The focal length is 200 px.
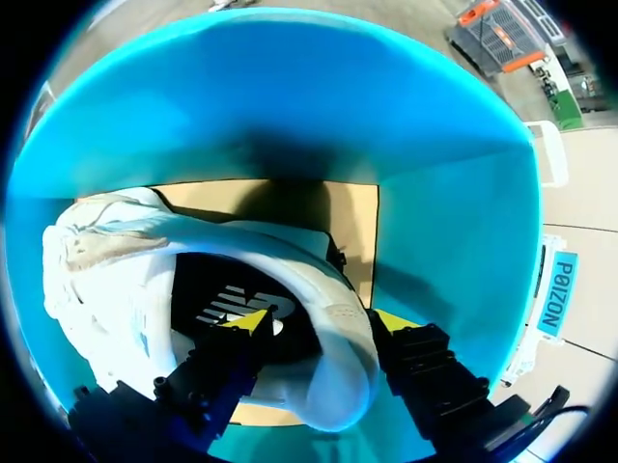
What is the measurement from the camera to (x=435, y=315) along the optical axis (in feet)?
0.317

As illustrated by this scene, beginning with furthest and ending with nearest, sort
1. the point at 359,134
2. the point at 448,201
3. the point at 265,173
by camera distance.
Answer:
1. the point at 265,173
2. the point at 448,201
3. the point at 359,134

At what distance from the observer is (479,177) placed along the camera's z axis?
0.068 meters

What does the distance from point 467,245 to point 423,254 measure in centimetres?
3.5

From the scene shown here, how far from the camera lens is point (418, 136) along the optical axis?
6.5 centimetres

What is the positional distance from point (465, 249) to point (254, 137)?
0.348ft

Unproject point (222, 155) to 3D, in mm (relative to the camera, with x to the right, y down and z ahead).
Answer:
(-50, -41, 88)

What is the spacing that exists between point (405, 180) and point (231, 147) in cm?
11.0

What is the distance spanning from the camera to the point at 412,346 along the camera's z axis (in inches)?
2.61

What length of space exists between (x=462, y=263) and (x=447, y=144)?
2.20 inches

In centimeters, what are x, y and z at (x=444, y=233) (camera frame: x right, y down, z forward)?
(6.5, -0.2, 9.4)

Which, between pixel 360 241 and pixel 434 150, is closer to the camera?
pixel 434 150

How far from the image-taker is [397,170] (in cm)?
11.7

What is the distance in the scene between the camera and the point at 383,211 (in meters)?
0.160

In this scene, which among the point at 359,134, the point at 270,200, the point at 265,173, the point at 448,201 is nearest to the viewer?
the point at 359,134

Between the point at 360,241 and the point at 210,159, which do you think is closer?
the point at 210,159

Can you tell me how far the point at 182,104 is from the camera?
0.038 meters

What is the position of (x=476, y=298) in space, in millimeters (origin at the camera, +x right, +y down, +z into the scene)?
(70, 28, 70)

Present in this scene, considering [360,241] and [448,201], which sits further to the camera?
[360,241]

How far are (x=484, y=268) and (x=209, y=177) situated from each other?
176 mm

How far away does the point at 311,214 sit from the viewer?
6.23 inches

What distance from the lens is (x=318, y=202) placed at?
0.158 m

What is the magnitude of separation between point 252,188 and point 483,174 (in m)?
0.149
